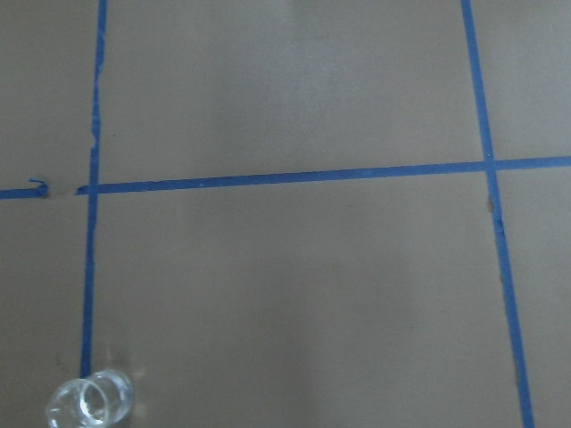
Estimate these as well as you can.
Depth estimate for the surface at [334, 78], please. approx. 437mm
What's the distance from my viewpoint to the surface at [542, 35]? approx. 433mm
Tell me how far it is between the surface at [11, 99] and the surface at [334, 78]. approx. 355mm
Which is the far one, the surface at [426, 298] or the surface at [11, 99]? the surface at [11, 99]
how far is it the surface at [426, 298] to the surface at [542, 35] approx. 305mm
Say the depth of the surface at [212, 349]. approx. 393mm
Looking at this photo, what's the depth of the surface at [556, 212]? approx. 399mm
